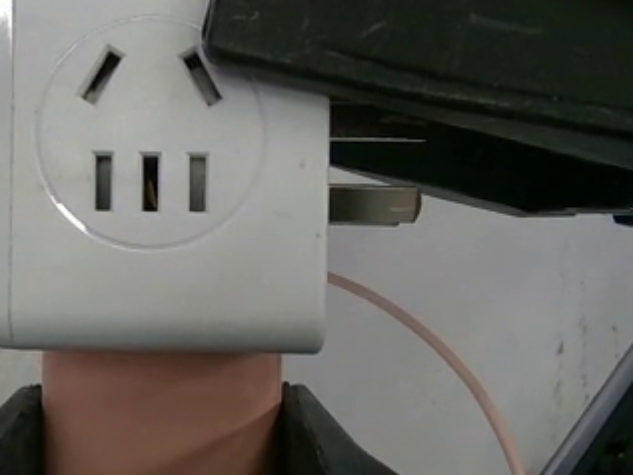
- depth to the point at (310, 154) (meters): 0.104
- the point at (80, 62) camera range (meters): 0.101
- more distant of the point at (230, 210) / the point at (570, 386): point at (570, 386)
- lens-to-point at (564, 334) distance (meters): 0.438
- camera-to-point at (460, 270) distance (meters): 0.413
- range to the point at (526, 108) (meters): 0.099
